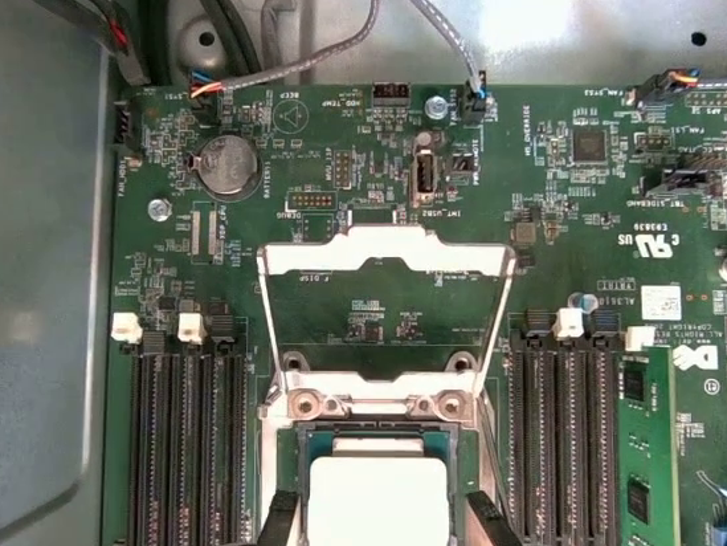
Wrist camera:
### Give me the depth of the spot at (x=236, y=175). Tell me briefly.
About 17.4cm from the camera.

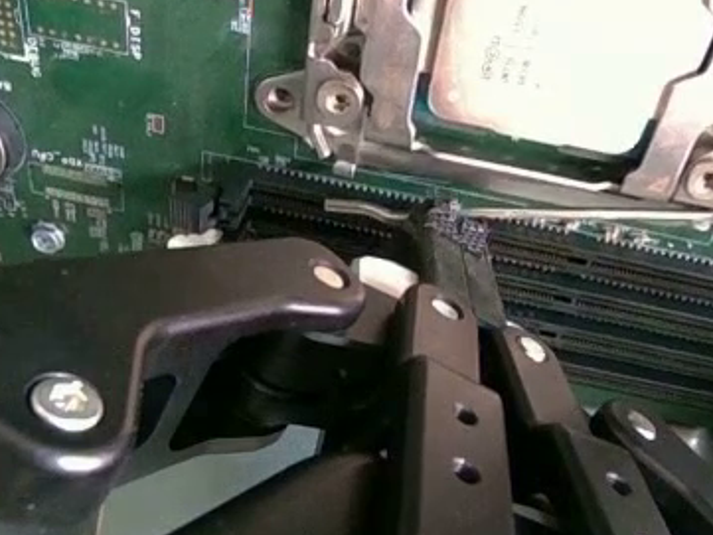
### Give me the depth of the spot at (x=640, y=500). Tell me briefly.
About 9.2cm from the camera.

